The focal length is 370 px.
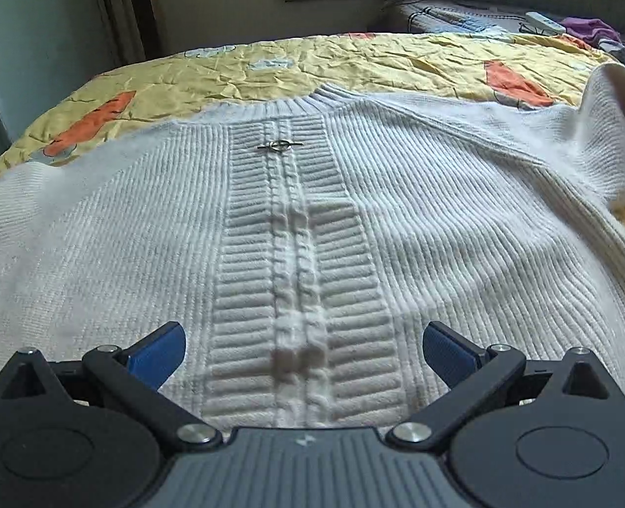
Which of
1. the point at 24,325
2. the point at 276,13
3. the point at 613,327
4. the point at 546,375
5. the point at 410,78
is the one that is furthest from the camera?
the point at 276,13

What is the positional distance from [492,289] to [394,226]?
0.070 m

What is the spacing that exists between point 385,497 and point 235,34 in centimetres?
145.2

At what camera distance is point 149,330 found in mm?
176

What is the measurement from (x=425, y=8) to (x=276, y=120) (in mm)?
911

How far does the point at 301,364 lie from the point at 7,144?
1.000 metres

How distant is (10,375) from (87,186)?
0.846 feet

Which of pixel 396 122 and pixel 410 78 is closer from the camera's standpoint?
pixel 396 122

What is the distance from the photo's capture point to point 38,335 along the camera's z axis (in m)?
0.171

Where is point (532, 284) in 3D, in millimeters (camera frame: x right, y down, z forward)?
(119, 18, 174)

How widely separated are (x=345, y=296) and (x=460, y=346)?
0.272 ft

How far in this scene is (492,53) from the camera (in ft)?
1.497

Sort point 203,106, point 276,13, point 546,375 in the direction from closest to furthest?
point 546,375
point 203,106
point 276,13

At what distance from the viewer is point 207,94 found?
0.370 meters

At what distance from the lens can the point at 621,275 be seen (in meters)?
0.165

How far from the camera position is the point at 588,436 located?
0.049 meters

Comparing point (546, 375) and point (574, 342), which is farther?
point (574, 342)

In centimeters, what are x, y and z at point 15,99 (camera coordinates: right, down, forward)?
(-80.9, -41.0, 68.6)

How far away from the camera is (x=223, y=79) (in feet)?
1.344

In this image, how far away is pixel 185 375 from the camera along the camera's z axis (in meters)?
0.156

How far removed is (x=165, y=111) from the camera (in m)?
0.341

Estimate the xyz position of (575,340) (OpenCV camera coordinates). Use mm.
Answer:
(130, 44, 144)

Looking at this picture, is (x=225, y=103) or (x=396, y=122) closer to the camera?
(x=396, y=122)
